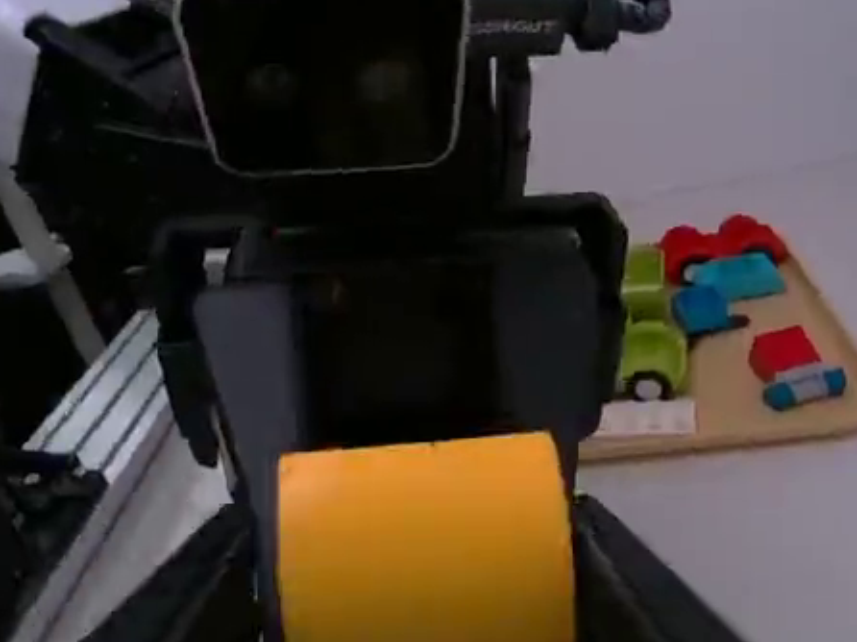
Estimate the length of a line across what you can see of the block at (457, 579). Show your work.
Actual size ≈ 3.1 cm
Edges: (275, 591), (573, 573)
Size in pixels = √((573 − 275)² + (591 − 573)²) = 299 px
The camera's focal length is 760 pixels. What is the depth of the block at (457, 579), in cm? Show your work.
Distance = focal length × actual size ÷ size in pixels = 760 × 3.1 ÷ 299 = 7.9 cm
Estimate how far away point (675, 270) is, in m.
0.620
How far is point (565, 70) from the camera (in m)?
0.753
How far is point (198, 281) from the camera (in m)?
0.156
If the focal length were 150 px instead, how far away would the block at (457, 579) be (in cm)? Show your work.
Distance = focal length × actual size ÷ size in pixels = 150 × 3.1 ÷ 299 = 1.6 cm
